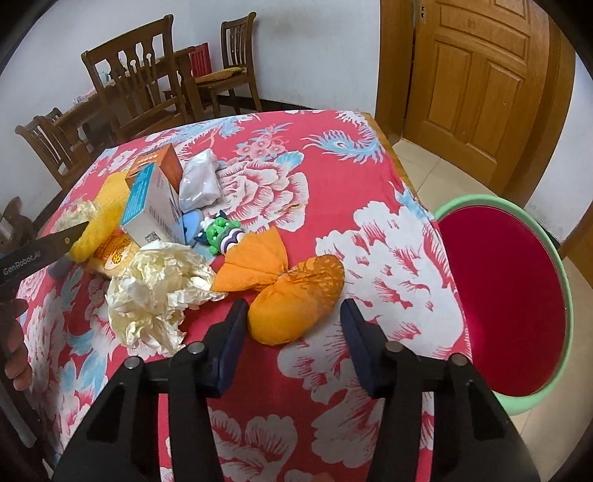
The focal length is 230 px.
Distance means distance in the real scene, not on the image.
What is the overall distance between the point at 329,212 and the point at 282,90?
1695 mm

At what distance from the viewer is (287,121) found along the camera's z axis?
29.4 cm

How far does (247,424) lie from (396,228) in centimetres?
16.3

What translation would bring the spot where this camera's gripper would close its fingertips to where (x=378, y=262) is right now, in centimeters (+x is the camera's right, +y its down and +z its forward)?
(5.5, -2.5, 1.6)

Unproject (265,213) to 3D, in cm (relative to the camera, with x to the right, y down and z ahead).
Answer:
(-2.3, -2.6, 18.1)

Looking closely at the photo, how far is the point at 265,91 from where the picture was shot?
5.008 feet

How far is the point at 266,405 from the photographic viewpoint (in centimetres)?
9.8

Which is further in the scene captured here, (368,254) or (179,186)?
(179,186)

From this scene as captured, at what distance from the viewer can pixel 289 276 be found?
0.403 feet

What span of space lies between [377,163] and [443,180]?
1139 millimetres

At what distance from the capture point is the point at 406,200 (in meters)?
0.176

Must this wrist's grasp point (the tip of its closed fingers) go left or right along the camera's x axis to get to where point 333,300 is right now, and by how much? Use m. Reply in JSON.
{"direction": "right", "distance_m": 0.019}

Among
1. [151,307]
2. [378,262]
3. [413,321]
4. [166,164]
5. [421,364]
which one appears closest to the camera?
[421,364]

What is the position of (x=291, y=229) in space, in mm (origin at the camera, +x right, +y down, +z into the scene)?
(-2, -12, 168)

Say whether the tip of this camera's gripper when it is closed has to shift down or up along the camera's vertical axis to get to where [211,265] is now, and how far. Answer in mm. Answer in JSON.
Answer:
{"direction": "up", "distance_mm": 23}

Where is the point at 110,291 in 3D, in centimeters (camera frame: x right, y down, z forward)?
(-9.7, 2.4, 8.9)

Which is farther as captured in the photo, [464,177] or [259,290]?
[464,177]

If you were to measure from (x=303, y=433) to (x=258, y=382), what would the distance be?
3.7 cm

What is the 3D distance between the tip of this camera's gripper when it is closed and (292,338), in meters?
0.023

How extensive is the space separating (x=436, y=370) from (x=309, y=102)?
1666mm

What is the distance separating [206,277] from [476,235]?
319mm

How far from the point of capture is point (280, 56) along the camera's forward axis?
3.895 ft

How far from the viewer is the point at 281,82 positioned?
136.8 cm

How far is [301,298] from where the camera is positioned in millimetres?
109

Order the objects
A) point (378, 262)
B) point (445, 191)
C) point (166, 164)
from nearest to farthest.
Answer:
point (378, 262) < point (166, 164) < point (445, 191)

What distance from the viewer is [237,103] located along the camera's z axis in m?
1.775

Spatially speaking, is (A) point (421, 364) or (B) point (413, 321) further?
(B) point (413, 321)
